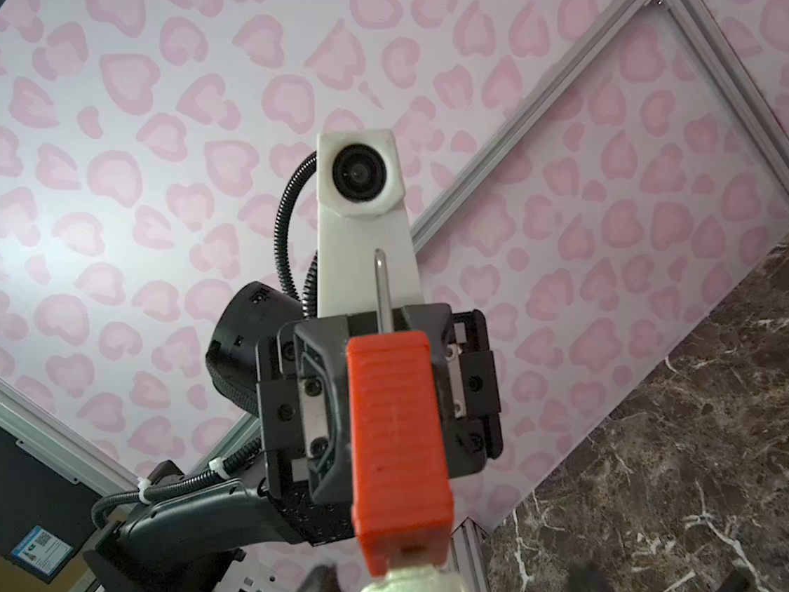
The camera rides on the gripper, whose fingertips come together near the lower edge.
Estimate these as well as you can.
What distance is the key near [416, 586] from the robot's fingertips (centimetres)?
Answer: About 1 cm.
